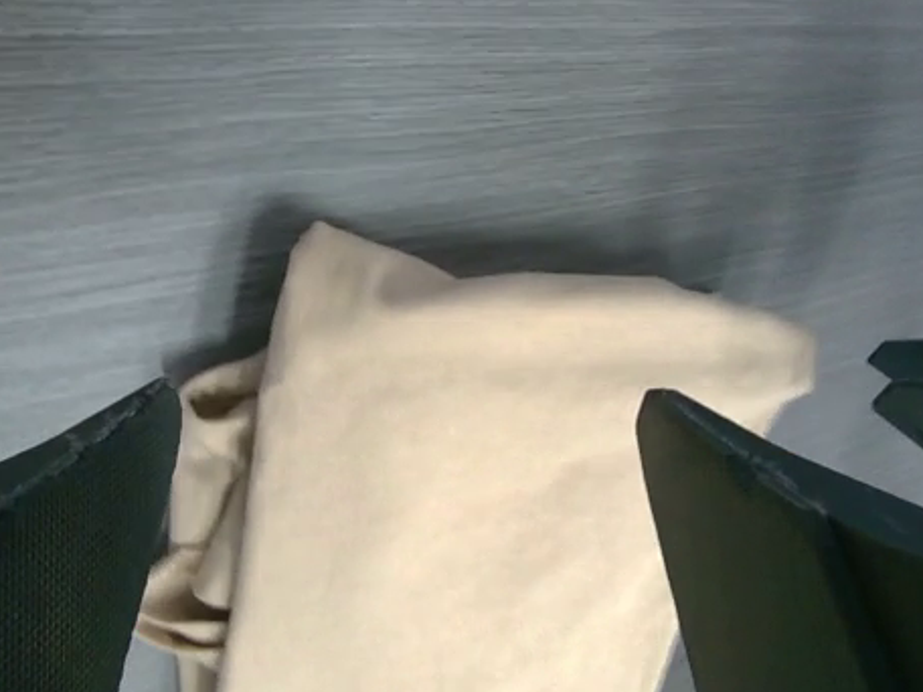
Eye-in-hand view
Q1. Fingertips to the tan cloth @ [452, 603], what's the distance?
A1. The fingertips are 19.0 centimetres from the tan cloth @ [452, 603].

